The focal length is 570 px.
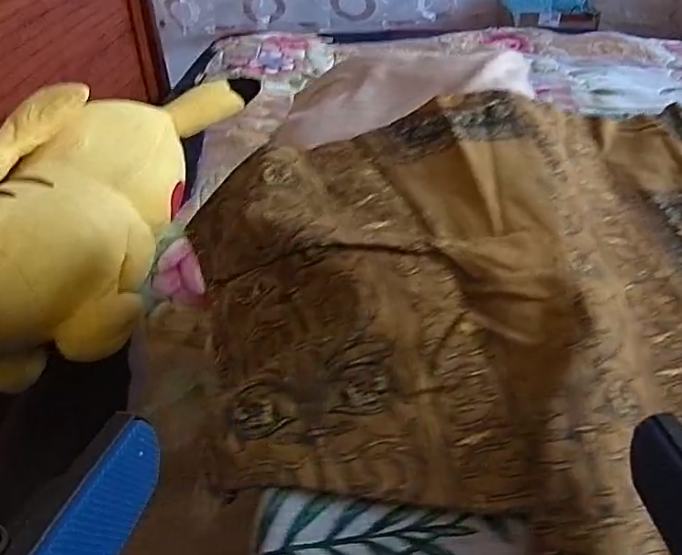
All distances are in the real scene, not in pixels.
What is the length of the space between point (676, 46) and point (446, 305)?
1.469 metres

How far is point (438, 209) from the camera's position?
0.845 ft

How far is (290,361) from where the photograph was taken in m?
0.215

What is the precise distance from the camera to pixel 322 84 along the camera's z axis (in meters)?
0.401

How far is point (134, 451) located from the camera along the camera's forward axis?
0.101m

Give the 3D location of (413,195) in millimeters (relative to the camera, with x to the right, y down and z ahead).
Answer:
(34, -39, 267)

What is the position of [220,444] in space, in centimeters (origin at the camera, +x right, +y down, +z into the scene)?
(-4.6, 6.2, 20.4)

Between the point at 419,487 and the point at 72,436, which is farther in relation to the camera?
the point at 72,436

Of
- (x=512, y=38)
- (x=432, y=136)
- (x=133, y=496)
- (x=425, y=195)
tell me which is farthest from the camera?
(x=512, y=38)

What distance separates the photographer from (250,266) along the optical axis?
0.265 m

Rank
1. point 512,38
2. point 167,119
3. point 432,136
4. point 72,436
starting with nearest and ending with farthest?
point 432,136 < point 72,436 < point 167,119 < point 512,38

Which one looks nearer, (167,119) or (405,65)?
(405,65)

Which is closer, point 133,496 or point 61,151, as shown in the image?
point 133,496

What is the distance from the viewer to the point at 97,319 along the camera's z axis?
45.9 centimetres

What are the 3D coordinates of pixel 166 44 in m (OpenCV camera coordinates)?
(-0.685, -0.883, 1.978)

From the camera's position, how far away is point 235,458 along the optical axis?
19.9 centimetres

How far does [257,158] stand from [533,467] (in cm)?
21.0

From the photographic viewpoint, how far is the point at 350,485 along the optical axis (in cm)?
18.3

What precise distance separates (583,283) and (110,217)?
435 mm

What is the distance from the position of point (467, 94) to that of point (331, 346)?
0.608 feet

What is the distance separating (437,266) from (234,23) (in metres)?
1.989

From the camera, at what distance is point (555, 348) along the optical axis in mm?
199

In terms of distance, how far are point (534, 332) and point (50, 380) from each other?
50.8cm
